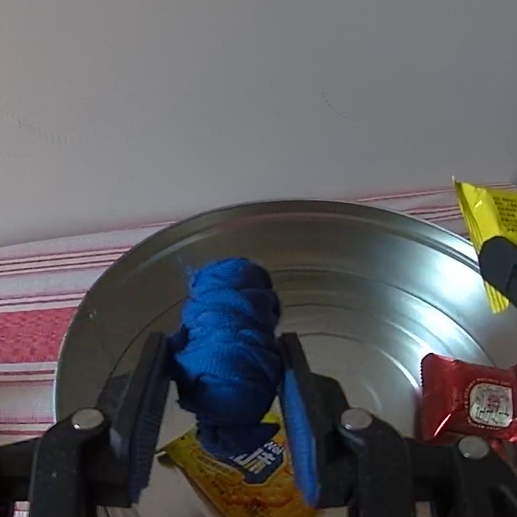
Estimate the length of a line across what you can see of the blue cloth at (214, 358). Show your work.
True span ≈ 2.8 cm
Edges: (174, 360), (279, 355)
Span in the image = √((279 - 174)² + (360 - 355)²) = 105 px
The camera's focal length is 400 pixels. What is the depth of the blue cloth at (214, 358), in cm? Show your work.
Distance from the camera = focal length × true span / span in the image = 400 × 2.8 / 105 = 10.7 cm
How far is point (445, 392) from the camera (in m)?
0.18
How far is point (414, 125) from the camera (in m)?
0.39
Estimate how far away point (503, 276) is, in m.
0.12
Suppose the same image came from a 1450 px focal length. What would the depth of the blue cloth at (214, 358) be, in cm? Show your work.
Distance from the camera = focal length × true span / span in the image = 1450 × 2.8 / 105 = 38.7 cm
